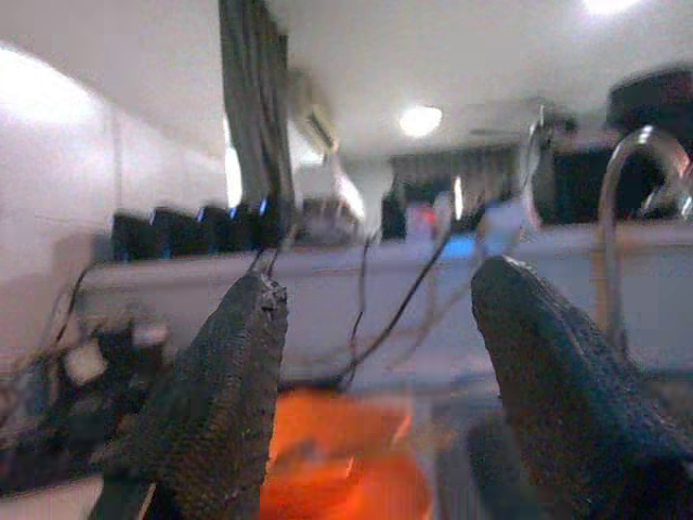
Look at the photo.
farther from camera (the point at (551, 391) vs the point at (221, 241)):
The point at (221, 241).
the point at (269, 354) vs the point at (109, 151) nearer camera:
The point at (269, 354).
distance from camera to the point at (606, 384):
6.1 centimeters.
